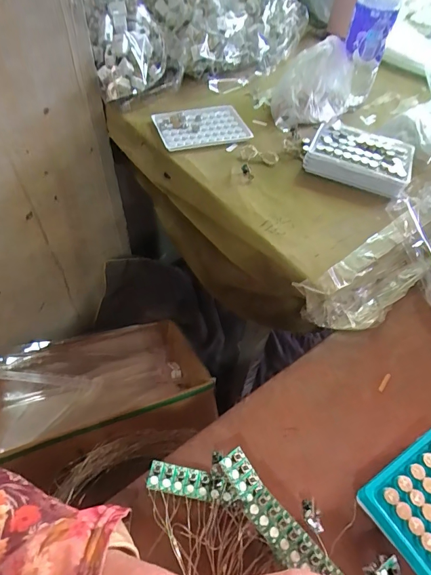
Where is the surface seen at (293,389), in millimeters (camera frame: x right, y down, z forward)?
(75, 98, 363)

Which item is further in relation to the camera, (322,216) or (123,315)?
(123,315)

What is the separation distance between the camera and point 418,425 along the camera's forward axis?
1.143ft

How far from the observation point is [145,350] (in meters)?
0.84

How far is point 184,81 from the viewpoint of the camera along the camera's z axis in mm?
644

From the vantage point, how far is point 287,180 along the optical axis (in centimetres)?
50.6

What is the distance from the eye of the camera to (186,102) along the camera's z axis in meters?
0.64

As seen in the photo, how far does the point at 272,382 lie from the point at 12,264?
0.54 metres

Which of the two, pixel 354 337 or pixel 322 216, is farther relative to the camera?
pixel 322 216

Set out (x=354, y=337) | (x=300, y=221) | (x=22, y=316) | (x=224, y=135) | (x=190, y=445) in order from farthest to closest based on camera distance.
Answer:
1. (x=22, y=316)
2. (x=224, y=135)
3. (x=300, y=221)
4. (x=354, y=337)
5. (x=190, y=445)

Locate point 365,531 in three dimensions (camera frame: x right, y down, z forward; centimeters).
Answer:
(11.7, 19.1, 29.7)

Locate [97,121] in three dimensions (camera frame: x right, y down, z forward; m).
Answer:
(-0.190, -0.266, 0.610)

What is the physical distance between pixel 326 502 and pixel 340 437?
56mm

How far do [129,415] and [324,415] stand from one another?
322mm

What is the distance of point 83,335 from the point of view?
82.4cm

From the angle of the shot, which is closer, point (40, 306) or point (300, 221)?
point (300, 221)

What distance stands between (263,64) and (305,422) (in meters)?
0.61

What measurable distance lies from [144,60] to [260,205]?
316 mm

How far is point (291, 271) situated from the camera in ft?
1.35

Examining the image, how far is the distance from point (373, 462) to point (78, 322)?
27.39 inches

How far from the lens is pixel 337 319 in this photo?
41.2cm

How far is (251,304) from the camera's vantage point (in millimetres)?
531

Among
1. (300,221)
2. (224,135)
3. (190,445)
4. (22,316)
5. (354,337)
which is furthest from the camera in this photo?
(22,316)
